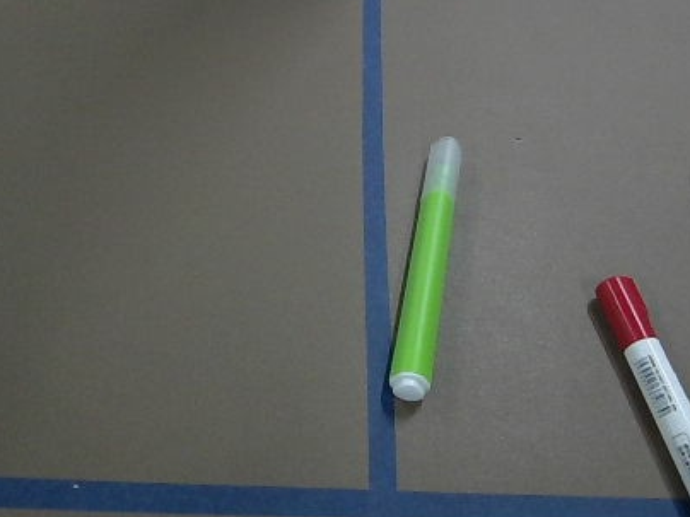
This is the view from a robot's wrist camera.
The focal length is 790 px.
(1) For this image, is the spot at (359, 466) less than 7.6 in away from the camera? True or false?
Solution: False.
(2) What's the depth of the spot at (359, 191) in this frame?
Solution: 14.2 in.
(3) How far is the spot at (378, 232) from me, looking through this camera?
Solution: 13.7 in.
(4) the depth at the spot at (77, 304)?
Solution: 12.3 in.
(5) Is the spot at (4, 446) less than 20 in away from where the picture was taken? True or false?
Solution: True.
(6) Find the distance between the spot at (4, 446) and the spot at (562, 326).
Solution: 8.4 in.
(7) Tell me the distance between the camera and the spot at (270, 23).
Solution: 16.6 in.
